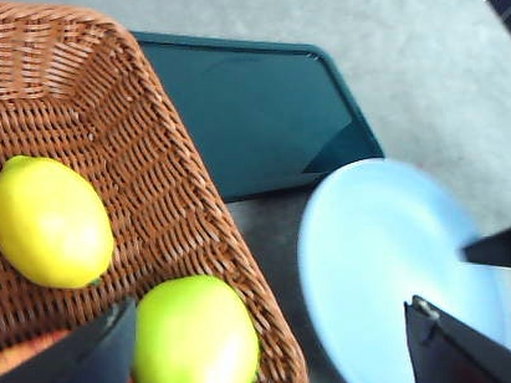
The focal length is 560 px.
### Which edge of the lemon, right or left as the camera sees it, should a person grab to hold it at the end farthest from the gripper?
left

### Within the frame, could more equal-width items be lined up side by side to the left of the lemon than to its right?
no

